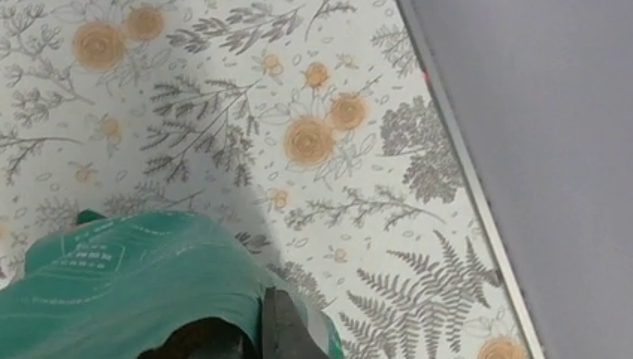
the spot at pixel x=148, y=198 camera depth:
49.4 cm
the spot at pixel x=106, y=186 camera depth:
48.8 cm
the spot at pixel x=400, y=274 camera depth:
52.7 cm
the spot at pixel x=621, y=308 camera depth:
47.3 cm
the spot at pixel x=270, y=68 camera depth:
52.8 cm
